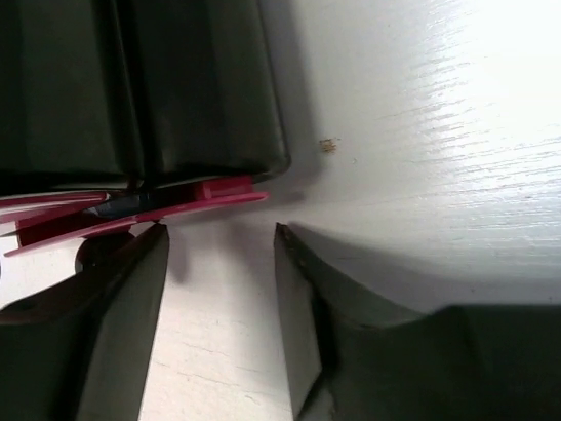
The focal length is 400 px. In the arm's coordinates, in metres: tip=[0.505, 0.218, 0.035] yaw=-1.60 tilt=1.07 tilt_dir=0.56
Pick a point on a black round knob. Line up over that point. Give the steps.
Black round knob: at (95, 250)
Going straight down, the gripper lands at: (255, 229)
Error right in the picture ≈ -0.052 m
Error up in the picture ≈ -0.012 m
Picture right, in the arm's axes = (cos(yaw), sin(yaw)) = (cos(-1.60), sin(-1.60)) = (-0.029, -1.000)
Picture up, in the arm's axes = (-sin(yaw), cos(yaw)) = (1.000, -0.029)
Move = error right × picture right + error up × picture up = -0.052 × (-0.029, -1.000) + (-0.012) × (1.000, -0.029) = (-0.010, 0.052) m
Goal = tip + move = (0.505, 0.218) + (-0.010, 0.052) = (0.495, 0.270) m
Distance to move = √((-0.010)² + 0.052²) = 0.053 m
Lined up before the move (within 0.02 m)? 0.053 ≥ 0.02, so no
